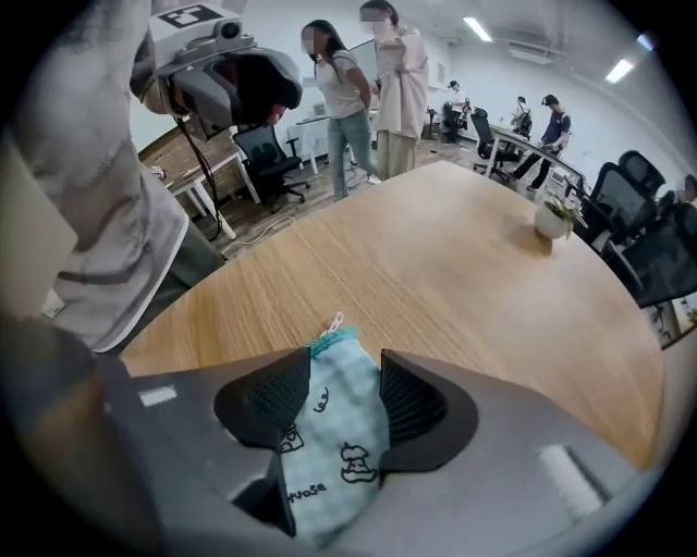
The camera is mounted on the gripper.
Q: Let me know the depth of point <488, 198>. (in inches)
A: 9.1 inches
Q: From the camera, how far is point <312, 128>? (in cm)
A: 209.4 centimetres
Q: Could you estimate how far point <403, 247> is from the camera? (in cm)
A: 18.2 centimetres
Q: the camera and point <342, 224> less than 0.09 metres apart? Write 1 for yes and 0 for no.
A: 0
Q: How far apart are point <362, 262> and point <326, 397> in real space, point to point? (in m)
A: 0.128 metres
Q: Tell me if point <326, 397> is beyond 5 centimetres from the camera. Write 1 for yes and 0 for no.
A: 1
